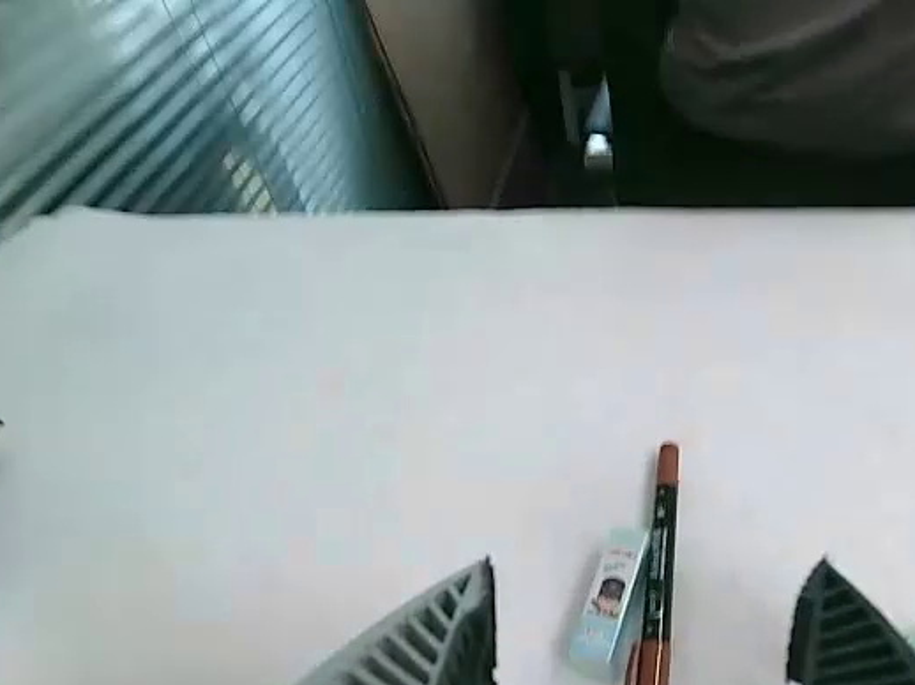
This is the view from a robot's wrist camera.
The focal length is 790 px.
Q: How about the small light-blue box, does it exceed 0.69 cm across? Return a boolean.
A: true
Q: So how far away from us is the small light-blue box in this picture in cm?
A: 29.8
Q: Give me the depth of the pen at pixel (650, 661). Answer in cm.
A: 29.3
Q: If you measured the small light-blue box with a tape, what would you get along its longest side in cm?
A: 6.0
